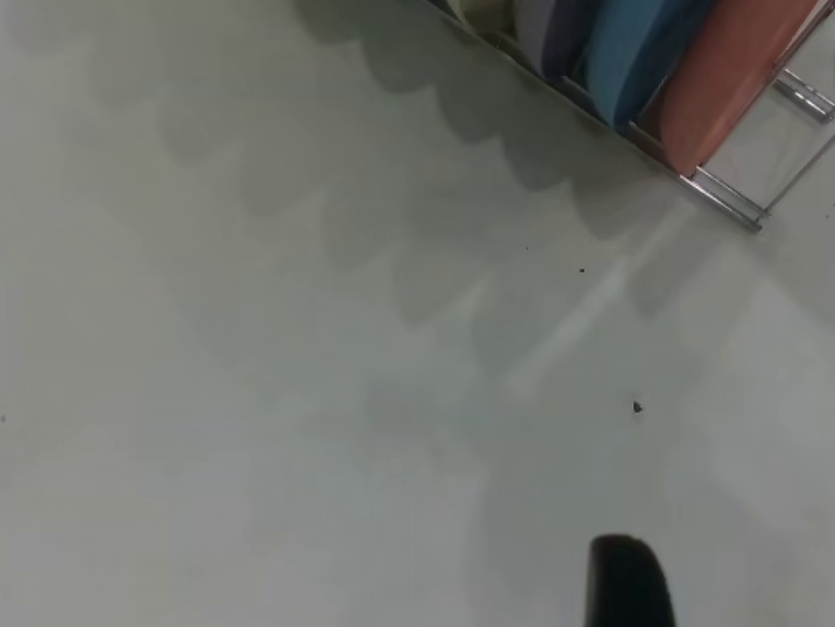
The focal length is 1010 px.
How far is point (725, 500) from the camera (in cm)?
42.5
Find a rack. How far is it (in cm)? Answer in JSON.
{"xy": [758, 175], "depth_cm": 49.8}
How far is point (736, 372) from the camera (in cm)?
45.2
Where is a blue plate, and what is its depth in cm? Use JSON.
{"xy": [642, 45], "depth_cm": 33.4}
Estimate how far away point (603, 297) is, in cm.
44.9
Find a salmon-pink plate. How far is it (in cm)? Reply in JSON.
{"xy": [741, 61], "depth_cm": 34.8}
